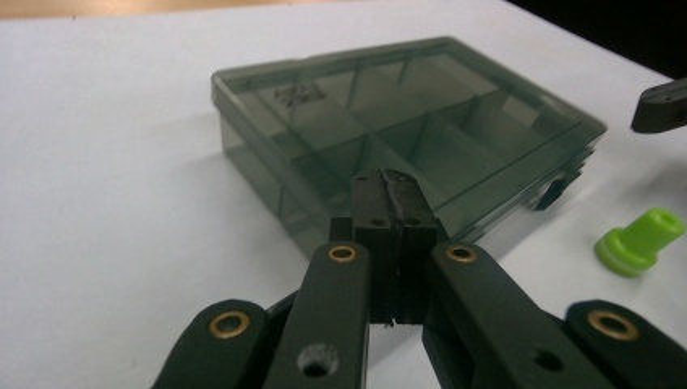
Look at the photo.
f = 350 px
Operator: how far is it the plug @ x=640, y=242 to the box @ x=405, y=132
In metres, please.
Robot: 0.139 m
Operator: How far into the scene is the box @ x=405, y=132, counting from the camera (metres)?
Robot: 0.194 m
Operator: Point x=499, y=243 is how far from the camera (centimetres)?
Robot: 19.7 cm
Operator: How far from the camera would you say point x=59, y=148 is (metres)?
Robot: 0.182 m
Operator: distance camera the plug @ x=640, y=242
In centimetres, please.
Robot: 18.7 cm
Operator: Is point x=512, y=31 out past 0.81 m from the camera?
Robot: no
